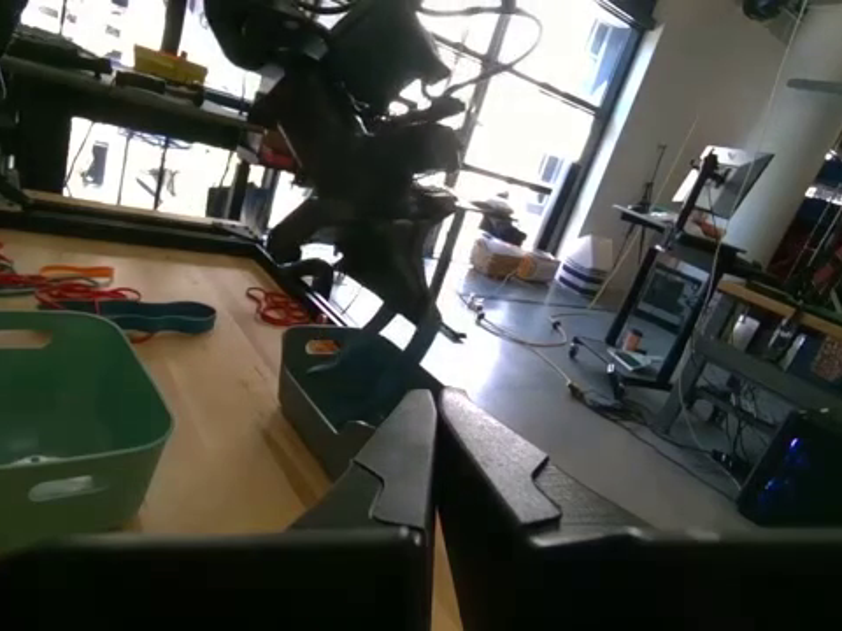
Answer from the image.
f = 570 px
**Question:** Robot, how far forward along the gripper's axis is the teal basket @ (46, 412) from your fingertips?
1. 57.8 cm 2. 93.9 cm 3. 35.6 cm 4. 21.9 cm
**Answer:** 4

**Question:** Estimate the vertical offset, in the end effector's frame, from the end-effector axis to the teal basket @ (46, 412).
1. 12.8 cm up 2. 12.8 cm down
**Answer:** 2

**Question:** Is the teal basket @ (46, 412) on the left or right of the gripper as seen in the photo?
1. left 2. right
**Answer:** 1

